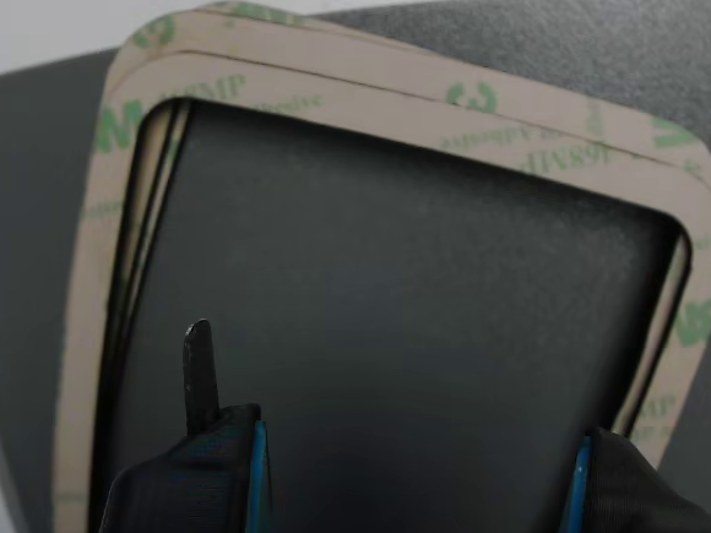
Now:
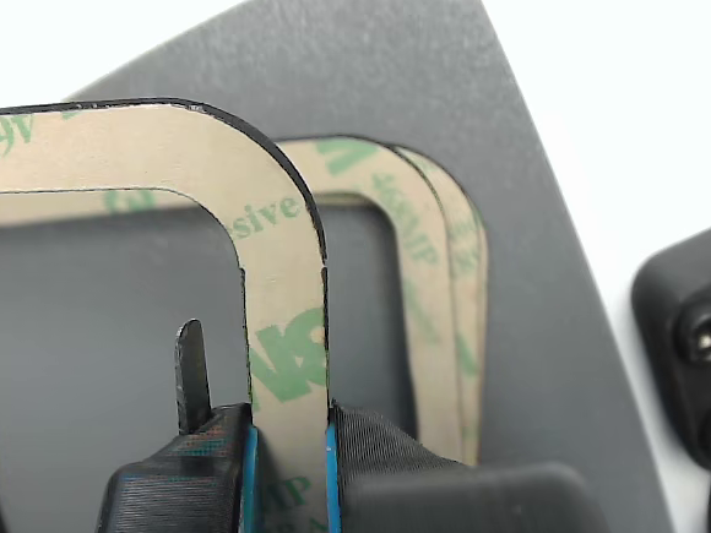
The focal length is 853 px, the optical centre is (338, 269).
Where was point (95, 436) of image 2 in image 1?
[287, 316]
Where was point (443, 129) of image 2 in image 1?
out of view
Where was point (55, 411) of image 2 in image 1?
[258, 277]
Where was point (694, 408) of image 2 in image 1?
out of view
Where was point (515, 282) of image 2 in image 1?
out of view
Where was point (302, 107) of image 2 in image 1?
[632, 83]
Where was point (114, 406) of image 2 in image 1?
[326, 292]
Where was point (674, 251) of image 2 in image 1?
out of view
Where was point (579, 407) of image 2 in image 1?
out of view
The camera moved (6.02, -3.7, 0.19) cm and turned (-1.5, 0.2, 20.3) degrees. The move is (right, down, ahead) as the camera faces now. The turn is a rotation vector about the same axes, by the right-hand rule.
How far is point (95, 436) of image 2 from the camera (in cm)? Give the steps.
In image 1: (287, 316)
Lens distortion: too large to triangulate
Estimated depth ~ 23.1 cm
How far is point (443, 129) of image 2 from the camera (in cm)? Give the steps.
In image 1: out of view, so can't triangulate
Estimated depth ~ 19.4 cm
